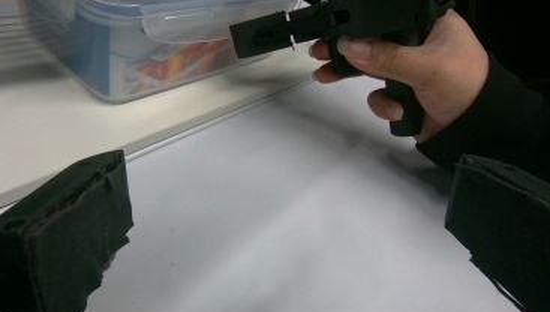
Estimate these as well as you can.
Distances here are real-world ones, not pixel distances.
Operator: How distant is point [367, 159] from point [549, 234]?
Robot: 21 centimetres
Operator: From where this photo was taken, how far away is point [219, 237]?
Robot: 18 centimetres
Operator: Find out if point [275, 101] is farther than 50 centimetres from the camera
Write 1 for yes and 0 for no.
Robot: 0
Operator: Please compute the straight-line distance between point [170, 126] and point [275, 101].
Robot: 11 centimetres
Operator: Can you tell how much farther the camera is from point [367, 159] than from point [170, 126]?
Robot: 7 centimetres
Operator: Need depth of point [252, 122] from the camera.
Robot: 26 centimetres
